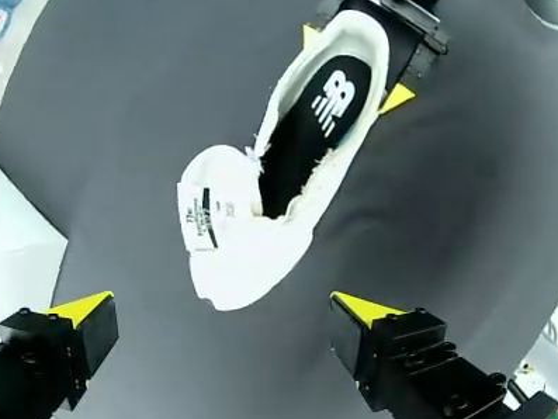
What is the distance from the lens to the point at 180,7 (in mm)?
295

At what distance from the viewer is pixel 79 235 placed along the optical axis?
0.34m

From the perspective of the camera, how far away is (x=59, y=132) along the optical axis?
12.95 inches

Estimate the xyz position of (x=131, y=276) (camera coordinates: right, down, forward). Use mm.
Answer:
(-182, 88, 334)

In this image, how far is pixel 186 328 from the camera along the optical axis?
33.2 centimetres

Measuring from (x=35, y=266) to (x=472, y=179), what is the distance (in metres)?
0.55

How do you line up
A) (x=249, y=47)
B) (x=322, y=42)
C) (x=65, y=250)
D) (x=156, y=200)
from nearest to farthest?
(x=322, y=42) → (x=249, y=47) → (x=156, y=200) → (x=65, y=250)

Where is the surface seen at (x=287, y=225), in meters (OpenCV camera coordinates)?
(0.006, 0.012, 0.220)

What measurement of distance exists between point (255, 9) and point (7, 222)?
41.9 centimetres

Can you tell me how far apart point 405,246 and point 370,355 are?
0.24 metres

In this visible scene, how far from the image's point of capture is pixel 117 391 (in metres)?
0.36

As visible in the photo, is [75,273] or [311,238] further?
[75,273]

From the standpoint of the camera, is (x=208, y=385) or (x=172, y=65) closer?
(x=172, y=65)

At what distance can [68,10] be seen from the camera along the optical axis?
0.31m

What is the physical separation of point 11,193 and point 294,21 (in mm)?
479

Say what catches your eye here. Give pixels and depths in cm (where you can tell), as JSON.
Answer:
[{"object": "black insole", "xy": [325, 108], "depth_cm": 25.8}, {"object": "sneaker", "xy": [277, 180]}]

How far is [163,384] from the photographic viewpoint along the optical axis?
347mm

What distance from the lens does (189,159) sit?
312 millimetres
